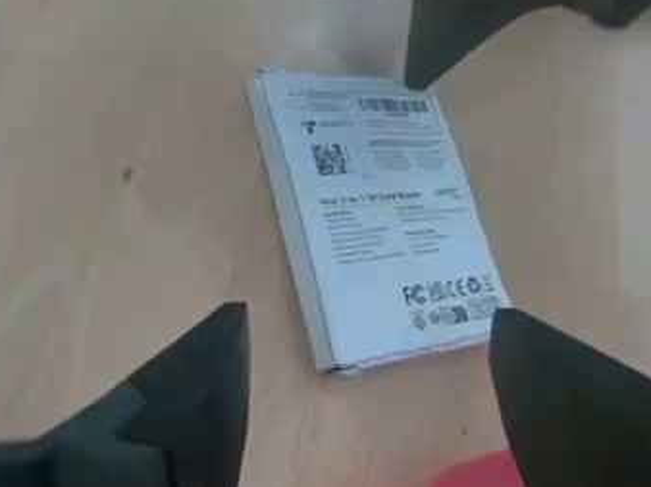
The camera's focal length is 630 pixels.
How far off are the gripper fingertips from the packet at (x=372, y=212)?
Approx. 13.0 cm

